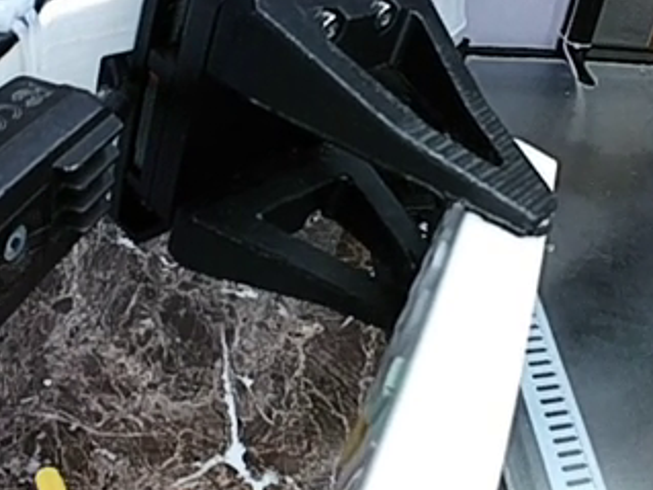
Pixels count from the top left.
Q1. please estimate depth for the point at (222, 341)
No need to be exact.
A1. 499 millimetres.

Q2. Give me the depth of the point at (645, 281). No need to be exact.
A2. 560 millimetres.

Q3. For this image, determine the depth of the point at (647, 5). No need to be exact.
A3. 2661 millimetres.

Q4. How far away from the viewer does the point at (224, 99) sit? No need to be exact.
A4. 168 millimetres.

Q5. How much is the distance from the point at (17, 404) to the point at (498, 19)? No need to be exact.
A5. 643 millimetres.

